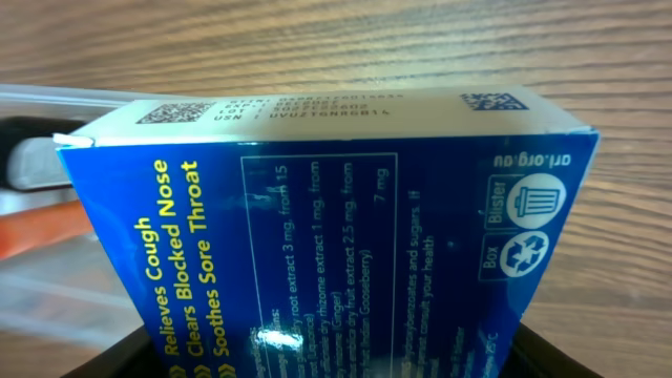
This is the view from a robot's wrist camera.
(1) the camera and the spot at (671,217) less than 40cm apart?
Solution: Yep.
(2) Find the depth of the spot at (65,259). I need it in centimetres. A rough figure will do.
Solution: ~30cm.
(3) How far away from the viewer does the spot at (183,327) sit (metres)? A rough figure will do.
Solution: ~0.06m.
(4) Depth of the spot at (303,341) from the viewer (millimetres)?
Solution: ~64mm.
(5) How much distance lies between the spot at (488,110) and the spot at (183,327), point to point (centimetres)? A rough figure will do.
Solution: ~7cm.
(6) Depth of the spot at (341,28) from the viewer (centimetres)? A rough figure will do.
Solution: ~24cm.
